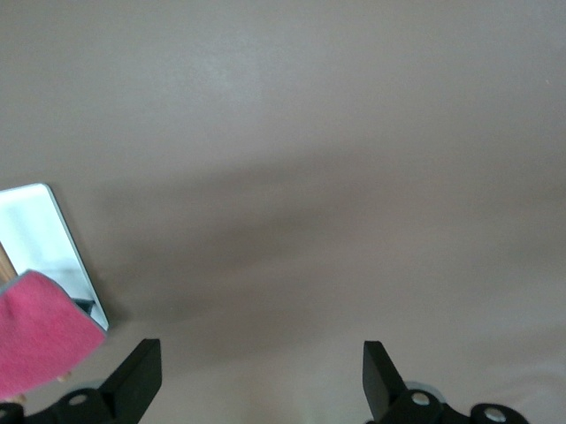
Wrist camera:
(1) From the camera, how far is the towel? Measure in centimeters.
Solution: 39.4 cm.
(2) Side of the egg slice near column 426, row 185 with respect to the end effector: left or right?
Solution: No egg slice in view.
